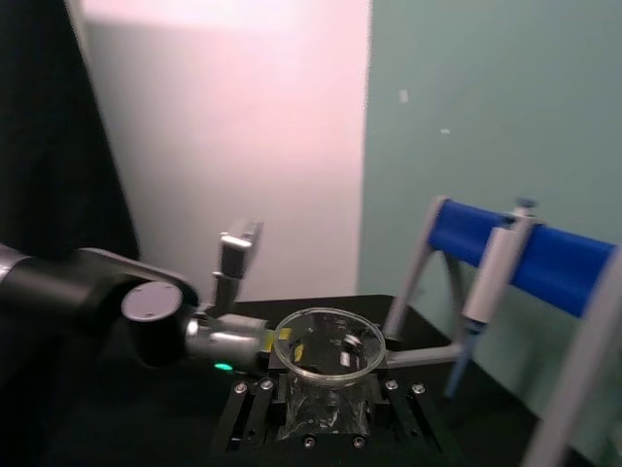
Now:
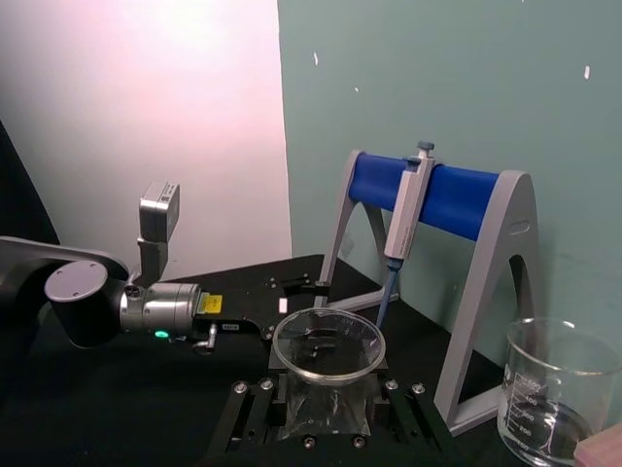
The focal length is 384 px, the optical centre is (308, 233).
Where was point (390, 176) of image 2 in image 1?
[477, 229]
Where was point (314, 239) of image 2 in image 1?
[383, 280]
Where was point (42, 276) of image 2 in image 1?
[121, 292]
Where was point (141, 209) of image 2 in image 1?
[222, 243]
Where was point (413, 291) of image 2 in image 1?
[490, 356]
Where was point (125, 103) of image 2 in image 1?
[215, 129]
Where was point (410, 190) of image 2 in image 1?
[503, 248]
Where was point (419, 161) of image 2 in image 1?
[515, 219]
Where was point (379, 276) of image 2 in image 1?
[450, 331]
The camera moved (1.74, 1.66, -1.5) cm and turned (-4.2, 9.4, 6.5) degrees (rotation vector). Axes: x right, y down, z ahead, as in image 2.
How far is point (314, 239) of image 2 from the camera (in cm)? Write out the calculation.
Match in image 1: (383, 280)
Lens distortion: small
Corrected for the turn = (383, 280) rotated by (4.2, -9.4, -6.5) degrees = (322, 246)
Disparity in x = 322 - 314 = 8 px, too small to triangulate
Estimated depth ≈ 103.0 cm
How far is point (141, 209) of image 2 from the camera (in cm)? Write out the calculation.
Match in image 1: (222, 243)
Lens distortion: small
Corrected for the turn = (222, 243) rotated by (4.2, -9.4, -6.5) degrees = (153, 229)
Disparity in y = 229 - 209 = 20 px
Pixels from centre = 229 - 233 = -4 px
Depth = (focal length · move down - pixels from centre · move ahead) / disparity = (384 · 1.66 - (-4) · (-1.5)) / 20 = (637.44 - 6) / 20 = 631.44 / 20 = 31.6 cm
